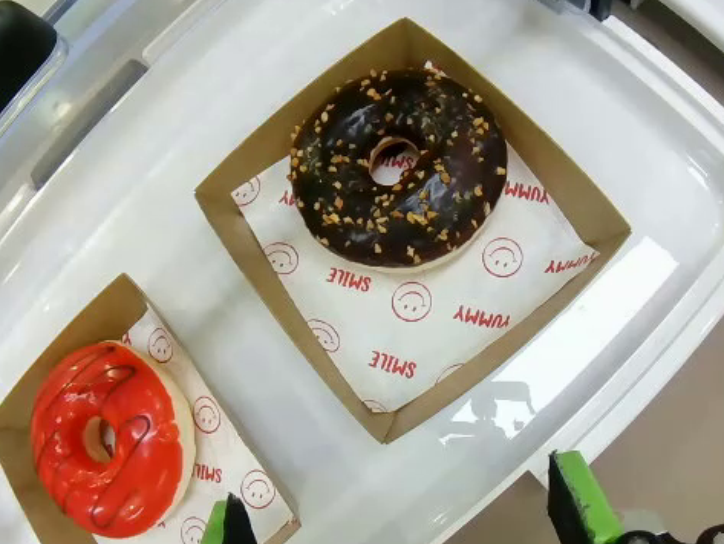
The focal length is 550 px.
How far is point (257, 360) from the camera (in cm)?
25.6
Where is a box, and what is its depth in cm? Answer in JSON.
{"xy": [401, 45], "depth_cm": 23.6}
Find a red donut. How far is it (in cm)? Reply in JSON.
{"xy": [114, 423], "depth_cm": 23.6}
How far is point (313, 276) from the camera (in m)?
0.256
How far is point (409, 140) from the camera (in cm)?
22.8
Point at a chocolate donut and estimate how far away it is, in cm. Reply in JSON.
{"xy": [412, 221], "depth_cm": 21.2}
